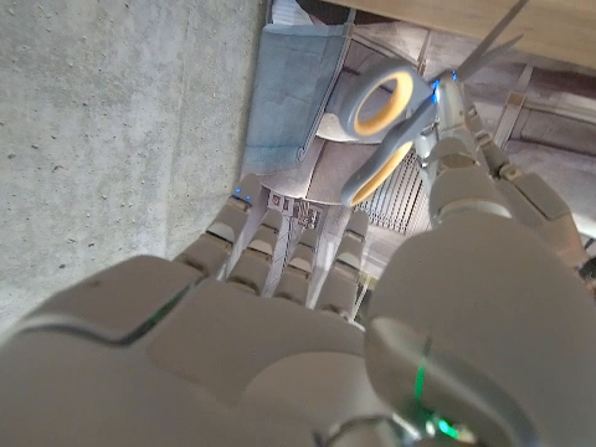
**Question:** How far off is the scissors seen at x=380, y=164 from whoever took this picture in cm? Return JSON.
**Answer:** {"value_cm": 21.0}

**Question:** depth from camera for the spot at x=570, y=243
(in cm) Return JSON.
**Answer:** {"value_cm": 18.6}

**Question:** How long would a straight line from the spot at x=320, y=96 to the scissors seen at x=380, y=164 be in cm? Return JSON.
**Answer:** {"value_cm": 51.4}

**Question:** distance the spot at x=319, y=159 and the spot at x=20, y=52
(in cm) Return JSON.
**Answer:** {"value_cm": 52.2}

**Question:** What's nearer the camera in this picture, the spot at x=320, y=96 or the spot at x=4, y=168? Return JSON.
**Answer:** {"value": "spot at x=4, y=168"}

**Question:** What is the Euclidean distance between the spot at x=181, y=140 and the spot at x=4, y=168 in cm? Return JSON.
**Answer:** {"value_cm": 30.5}

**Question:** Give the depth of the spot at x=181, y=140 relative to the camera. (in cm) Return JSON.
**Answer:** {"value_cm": 68.3}

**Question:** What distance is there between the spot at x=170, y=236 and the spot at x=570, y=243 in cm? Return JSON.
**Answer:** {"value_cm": 79.4}

